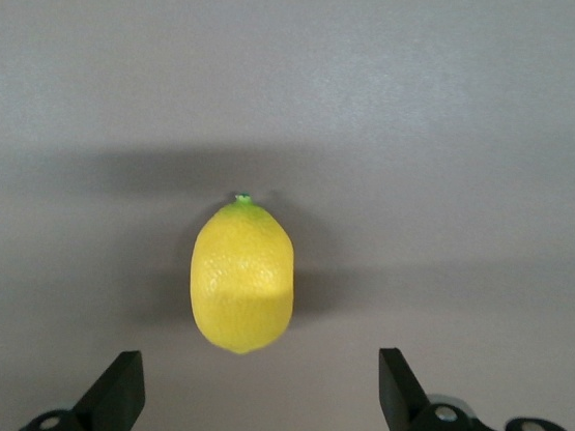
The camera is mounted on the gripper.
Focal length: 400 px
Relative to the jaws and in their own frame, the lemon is one centimetre to the left, one centimetre up and five centimetres forward.
